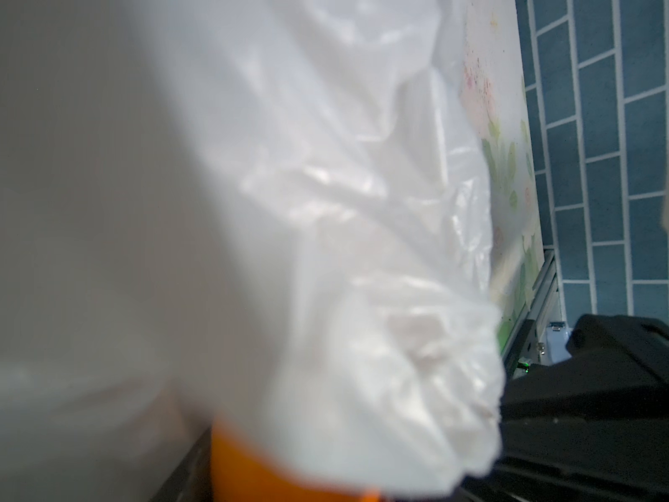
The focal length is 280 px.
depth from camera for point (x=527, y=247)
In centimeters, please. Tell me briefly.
It's roughly 43.5cm from the lens.
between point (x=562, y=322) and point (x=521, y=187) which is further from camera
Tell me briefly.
I think point (x=562, y=322).
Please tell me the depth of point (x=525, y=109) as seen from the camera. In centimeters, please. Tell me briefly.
Point (x=525, y=109) sits about 45.6cm away.
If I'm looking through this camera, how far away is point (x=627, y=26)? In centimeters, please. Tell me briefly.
I'd estimate 43.4cm.
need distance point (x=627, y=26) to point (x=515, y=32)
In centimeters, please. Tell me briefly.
Around 13.6cm, point to point.
